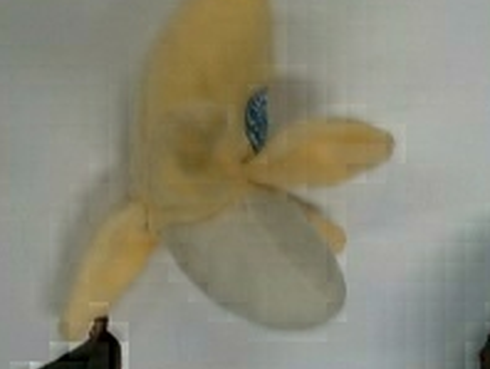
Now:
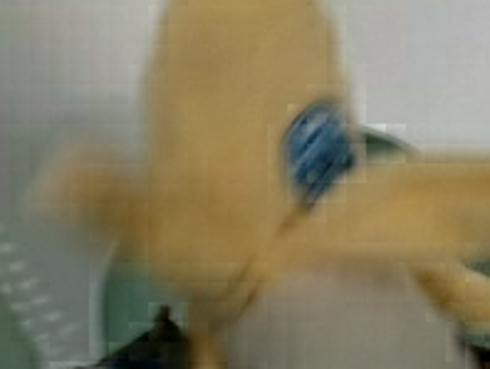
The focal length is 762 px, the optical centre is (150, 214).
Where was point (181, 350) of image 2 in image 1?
on the gripper
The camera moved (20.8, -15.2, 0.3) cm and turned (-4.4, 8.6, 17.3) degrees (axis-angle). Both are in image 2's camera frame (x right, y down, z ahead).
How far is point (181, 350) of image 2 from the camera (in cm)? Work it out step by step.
In image 1: it moves with the camera, so can't triangulate
Depth by eye: about 14.4 cm
